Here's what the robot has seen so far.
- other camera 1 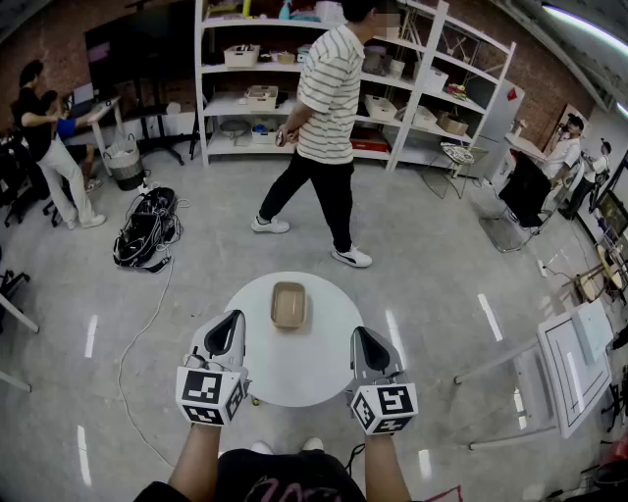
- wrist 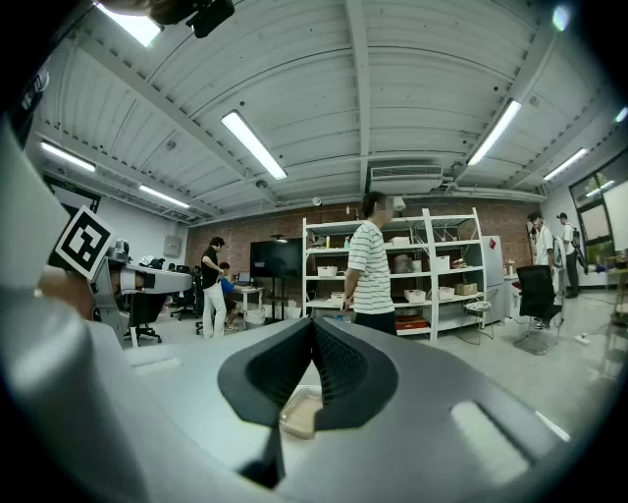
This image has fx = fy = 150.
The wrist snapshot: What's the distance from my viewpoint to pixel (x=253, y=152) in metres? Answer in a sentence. I'd say 1.56 metres.
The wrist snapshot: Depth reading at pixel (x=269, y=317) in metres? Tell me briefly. 2.82 metres.
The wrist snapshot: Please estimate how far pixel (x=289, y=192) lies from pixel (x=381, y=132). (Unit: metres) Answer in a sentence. It's about 2.19 metres.
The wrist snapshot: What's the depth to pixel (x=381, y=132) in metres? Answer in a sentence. The depth is 1.61 metres.
